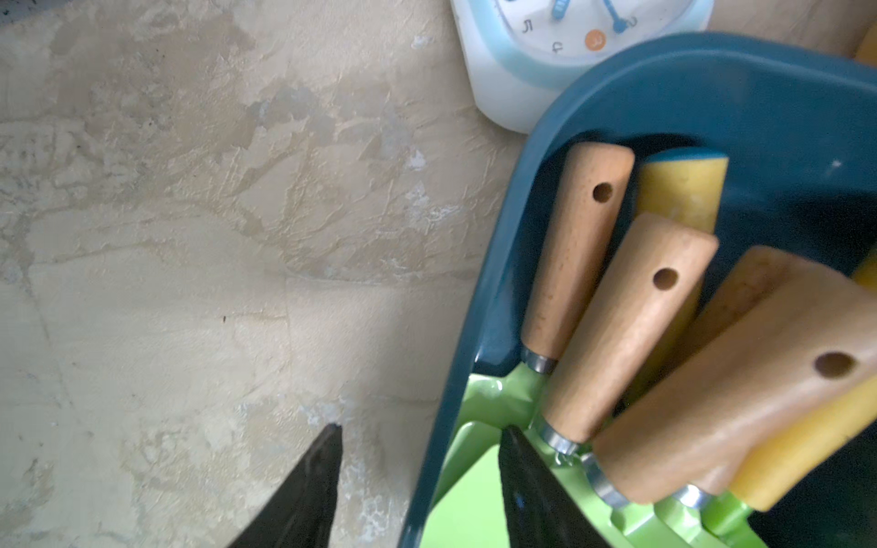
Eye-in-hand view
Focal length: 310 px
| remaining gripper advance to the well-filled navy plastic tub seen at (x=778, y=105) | 38 millimetres |
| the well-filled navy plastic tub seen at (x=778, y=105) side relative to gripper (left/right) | right |
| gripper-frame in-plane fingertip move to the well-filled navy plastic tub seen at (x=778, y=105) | right by 104 millimetres and up by 87 millimetres |
